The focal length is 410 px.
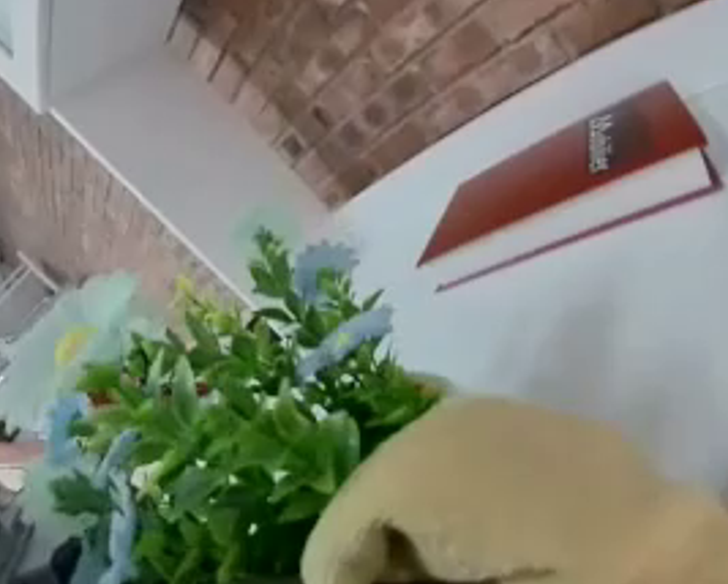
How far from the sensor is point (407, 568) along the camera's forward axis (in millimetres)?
87

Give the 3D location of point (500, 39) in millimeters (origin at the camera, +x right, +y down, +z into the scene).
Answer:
(175, -327, 499)

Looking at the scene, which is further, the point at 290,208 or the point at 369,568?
the point at 290,208

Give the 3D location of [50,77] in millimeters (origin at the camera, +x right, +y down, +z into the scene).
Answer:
(-413, -312, 459)

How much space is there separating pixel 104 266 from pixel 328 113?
1.660 m

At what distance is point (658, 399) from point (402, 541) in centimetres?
15.6

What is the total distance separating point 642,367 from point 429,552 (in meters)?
0.168

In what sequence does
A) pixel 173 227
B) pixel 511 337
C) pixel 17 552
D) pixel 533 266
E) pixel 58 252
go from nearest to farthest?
pixel 17 552
pixel 511 337
pixel 533 266
pixel 173 227
pixel 58 252

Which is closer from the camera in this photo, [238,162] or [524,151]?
[524,151]

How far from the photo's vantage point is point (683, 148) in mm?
242

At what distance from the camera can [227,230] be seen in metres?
0.637

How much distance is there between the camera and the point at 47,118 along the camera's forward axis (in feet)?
3.700

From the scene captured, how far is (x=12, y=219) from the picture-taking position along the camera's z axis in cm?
216.8

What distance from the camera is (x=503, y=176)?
0.427 meters

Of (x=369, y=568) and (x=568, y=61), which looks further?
(x=568, y=61)

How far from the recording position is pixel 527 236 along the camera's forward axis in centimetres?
33.1

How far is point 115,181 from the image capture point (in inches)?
47.49

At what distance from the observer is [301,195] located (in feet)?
2.425

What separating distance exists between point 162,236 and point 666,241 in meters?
1.394

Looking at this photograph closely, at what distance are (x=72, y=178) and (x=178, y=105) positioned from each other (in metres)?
1.059

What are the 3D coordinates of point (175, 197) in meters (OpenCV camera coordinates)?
(-0.282, -0.151, 0.597)

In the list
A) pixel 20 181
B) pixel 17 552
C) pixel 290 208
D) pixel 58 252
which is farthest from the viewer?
pixel 58 252

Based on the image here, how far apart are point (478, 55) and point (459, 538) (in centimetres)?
59.4
